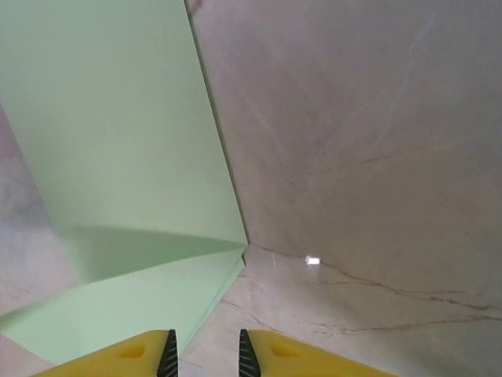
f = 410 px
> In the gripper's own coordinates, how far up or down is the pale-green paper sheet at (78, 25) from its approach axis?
Move the gripper 64 millimetres up.
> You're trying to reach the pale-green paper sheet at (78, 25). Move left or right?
Easy: left.
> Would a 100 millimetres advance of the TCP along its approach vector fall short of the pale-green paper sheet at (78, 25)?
no
